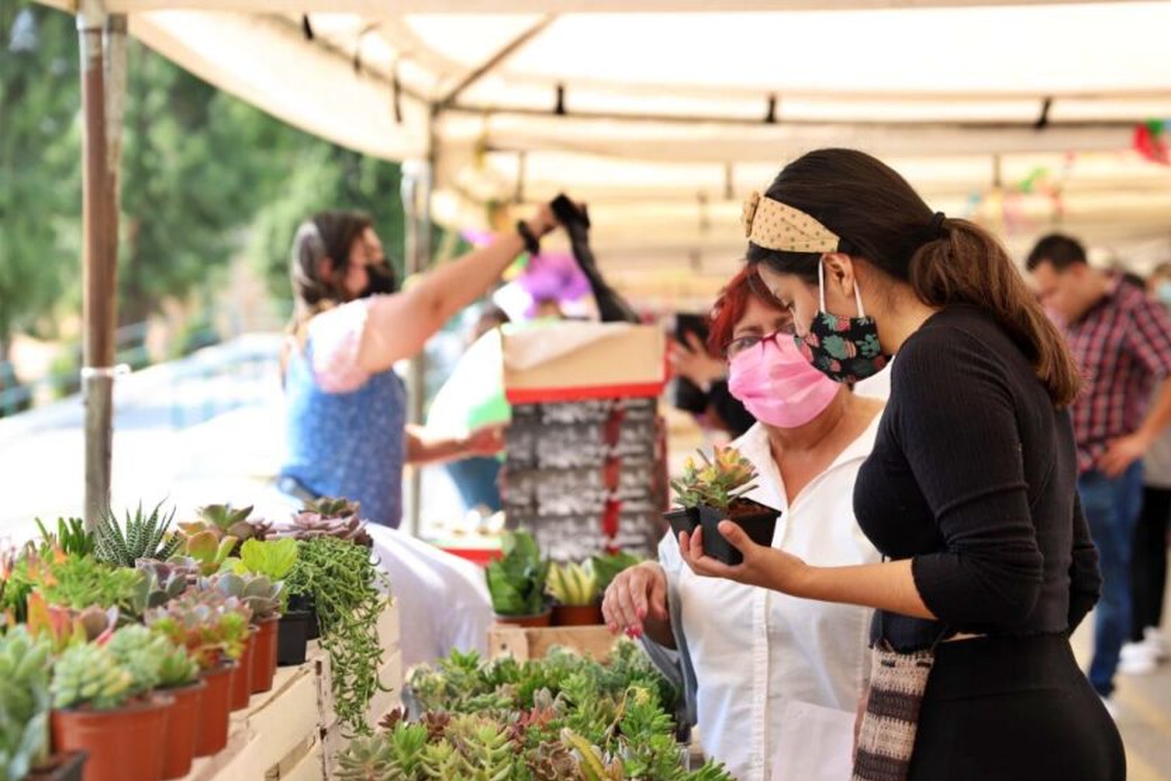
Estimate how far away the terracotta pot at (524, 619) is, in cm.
452.3
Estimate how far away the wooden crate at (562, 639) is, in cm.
442.6
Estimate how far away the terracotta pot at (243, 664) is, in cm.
223.0
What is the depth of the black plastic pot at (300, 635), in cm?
263.3
